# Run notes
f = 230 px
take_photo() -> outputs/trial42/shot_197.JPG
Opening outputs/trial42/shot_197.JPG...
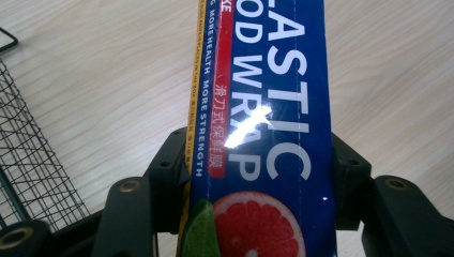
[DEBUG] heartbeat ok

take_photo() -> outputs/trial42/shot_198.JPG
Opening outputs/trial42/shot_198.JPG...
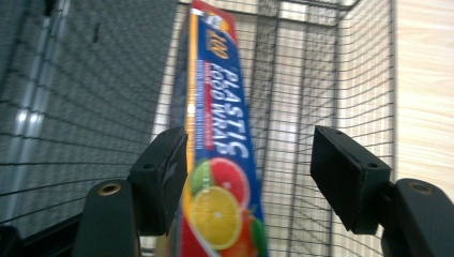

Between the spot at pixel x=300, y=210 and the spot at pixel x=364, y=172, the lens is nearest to the spot at pixel x=364, y=172.
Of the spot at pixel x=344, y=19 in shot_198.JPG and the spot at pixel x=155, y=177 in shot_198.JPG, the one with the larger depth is the spot at pixel x=344, y=19 in shot_198.JPG.
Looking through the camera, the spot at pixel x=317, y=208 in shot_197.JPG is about 7.1 centimeters away.
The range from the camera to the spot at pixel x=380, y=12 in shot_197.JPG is 31.4 centimeters.
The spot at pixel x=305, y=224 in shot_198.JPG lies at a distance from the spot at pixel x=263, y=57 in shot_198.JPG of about 24.4 centimeters.
